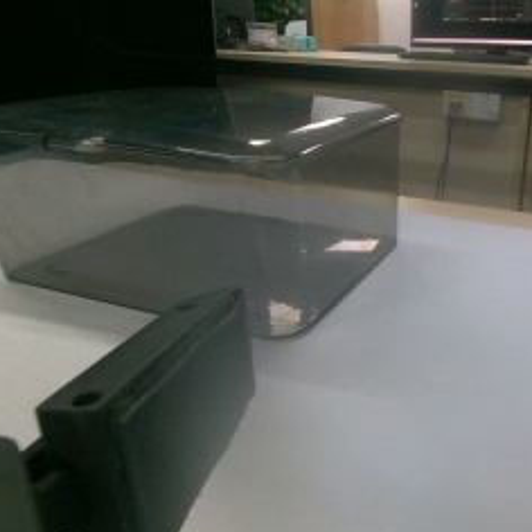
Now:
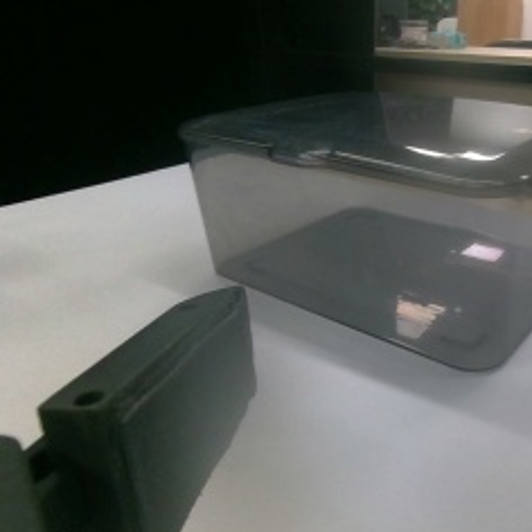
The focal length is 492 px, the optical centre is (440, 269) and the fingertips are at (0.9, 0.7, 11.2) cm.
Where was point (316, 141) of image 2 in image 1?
[96, 129]
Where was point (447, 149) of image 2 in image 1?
[233, 132]
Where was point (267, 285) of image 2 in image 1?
[70, 285]
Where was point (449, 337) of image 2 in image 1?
[256, 311]
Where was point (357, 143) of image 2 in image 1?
[140, 129]
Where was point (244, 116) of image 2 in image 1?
[24, 108]
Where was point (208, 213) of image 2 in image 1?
out of view
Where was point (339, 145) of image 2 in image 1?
[120, 132]
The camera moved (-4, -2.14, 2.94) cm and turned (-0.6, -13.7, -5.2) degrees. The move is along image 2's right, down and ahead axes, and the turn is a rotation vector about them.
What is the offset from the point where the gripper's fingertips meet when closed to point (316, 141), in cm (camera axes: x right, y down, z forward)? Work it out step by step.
Same point in image 1: (96, 129)
Lens distortion: small
Corrected for the turn = (96, 129) rotated by (0.6, 13.7, 5.2) degrees = (260, 118)
Disparity in x = 260 - 316 = -56 px
Pixels from centre = 260 - 440 = -180 px
Depth = (focal length · move right - pixels from centre · move ahead) / disparity = (492 · (-4) - (-180) · 2.94) / (-56) = (-1968 - (-529.2)) / (-56) = -1438.8 / (-56) = 25.7 cm
Right of the camera = (x - centre x) · depth / focal length = (316 - 440) · 25.7 / 492 = -6.5 cm
Down from the camera = (y - centre y) · depth / focal length = (141 - 269) · 25.7 / 492 = -6.7 cm
From the fingertips = (right, down, depth) - fingertips = (-6.5, -6.7, 25.7) - (0.9, 0.7, 11.2) = (-7.4, -7.4, 14.5) cm
Between the fingers? no
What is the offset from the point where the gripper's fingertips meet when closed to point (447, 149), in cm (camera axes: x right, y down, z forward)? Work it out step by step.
Same point in image 1: (233, 132)
Lens distortion: small
Corrected for the turn = (233, 132) rotated by (0.6, 13.7, 5.2) degrees = (373, 123)
Disparity in x = 373 - 447 = -74 px
Pixels from centre = 373 - 440 = -67 px
Depth = (focal length · move right - pixels from centre · move ahead) / disparity = (492 · (-4) - (-67) · 2.94) / (-74) = (-1968 - (-196.98)) / (-74) = -1771.02 / (-74) = 23.9 cm
Right of the camera = (x - centre x) · depth / focal length = (447 - 440) · 23.9 / 492 = 0.3 cm
Down from the camera = (y - centre y) · depth / focal length = (149 - 269) · 23.9 / 492 = -5.8 cm
From the fingertips = (right, down, depth) - fingertips = (0.3, -5.8, 23.9) - (0.9, 0.7, 11.2) = (-0.6, -6.5, 12.7) cm
Between the fingers? no
